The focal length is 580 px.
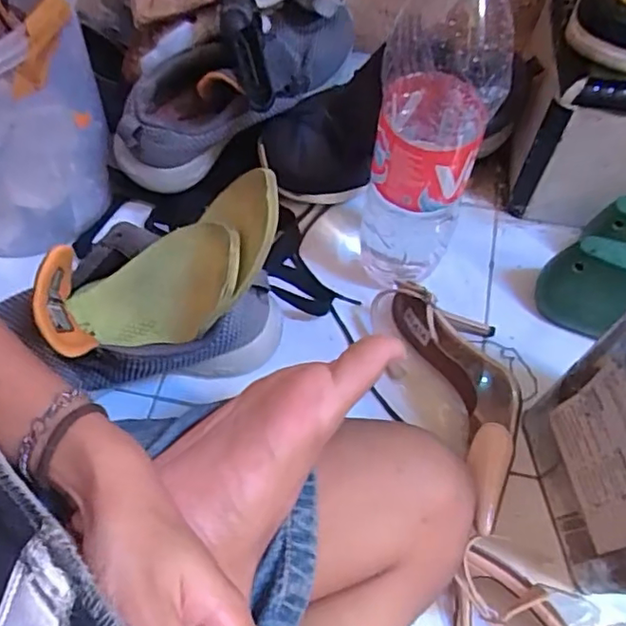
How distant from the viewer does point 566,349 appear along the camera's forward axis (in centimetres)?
56.1

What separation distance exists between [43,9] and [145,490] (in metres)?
0.376

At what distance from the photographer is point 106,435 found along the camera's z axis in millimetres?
290

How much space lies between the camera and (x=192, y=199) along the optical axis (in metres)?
0.642

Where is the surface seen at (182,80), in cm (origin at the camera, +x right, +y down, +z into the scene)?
(-13.1, -22.9, 59.6)

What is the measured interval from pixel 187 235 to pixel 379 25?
0.381 metres

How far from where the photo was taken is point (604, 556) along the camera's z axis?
0.420 m

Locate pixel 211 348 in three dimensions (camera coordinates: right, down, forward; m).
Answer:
(-0.087, 0.032, 0.485)

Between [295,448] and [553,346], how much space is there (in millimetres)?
346

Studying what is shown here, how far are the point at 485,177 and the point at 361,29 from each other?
0.747 ft

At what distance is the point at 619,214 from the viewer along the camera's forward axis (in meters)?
0.567

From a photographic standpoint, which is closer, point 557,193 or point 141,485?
point 141,485

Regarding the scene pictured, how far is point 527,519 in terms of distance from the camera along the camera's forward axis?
0.492m

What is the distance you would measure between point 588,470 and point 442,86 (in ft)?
1.047

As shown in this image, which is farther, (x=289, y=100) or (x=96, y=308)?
(x=289, y=100)

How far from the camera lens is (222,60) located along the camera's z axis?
1.874ft

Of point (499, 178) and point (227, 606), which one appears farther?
point (499, 178)

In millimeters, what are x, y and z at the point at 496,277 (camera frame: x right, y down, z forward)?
(193, -35, 623)

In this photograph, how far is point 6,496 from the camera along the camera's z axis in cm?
22.8

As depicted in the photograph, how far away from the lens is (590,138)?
55.9 centimetres

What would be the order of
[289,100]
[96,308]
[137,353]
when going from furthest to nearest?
[289,100], [96,308], [137,353]

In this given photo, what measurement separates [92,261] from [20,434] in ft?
0.833

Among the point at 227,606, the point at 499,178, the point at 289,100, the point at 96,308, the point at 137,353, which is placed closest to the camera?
the point at 227,606
